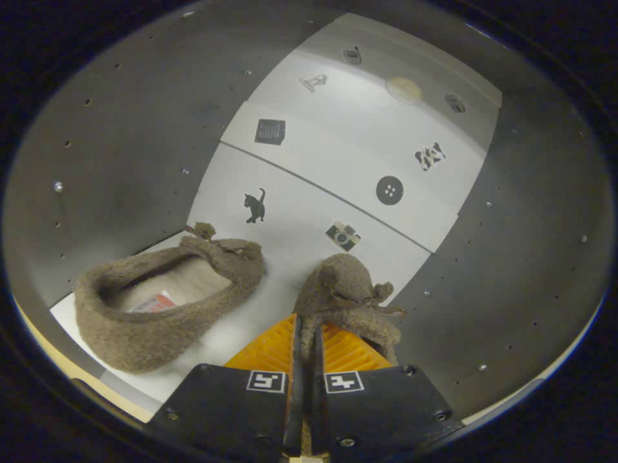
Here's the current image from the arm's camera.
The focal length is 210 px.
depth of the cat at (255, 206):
0.275 m
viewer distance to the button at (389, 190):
0.257 m
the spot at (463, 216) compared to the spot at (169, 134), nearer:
The spot at (169, 134)
